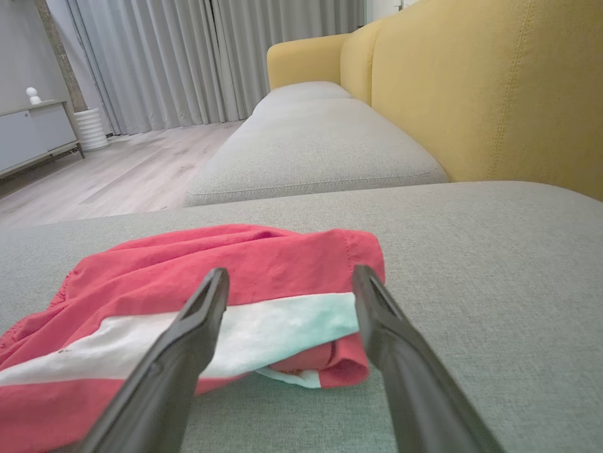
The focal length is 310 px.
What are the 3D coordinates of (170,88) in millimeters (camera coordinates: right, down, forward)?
(-1440, -1513, 3443)

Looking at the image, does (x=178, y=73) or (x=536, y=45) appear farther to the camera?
(x=178, y=73)

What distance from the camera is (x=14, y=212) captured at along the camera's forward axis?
5.470 ft

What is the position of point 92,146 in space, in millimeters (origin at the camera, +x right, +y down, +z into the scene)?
(-2021, -770, 2932)

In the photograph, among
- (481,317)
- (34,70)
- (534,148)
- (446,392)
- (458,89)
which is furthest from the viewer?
(34,70)

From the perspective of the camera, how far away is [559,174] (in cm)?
54.8

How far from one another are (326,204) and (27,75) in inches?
135.44

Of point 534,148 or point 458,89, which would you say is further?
point 458,89

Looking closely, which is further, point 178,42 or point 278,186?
point 178,42

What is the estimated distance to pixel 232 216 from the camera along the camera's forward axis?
39.1cm

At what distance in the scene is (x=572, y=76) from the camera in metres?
0.48

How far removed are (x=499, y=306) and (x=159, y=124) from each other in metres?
4.02

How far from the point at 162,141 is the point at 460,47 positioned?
114.76 inches

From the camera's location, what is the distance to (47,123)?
232.5 centimetres

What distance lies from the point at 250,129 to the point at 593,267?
0.92 metres

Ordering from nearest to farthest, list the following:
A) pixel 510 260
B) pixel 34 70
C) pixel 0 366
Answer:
pixel 0 366
pixel 510 260
pixel 34 70

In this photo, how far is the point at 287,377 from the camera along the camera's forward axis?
0.18 meters

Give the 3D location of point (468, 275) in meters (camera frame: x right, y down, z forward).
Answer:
(0.136, 0.041, 0.256)

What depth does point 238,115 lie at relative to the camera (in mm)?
3574

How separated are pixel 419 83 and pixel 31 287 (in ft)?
3.03

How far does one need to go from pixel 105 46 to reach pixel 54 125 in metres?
1.40

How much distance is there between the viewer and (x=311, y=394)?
176 millimetres

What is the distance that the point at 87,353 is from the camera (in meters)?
0.15
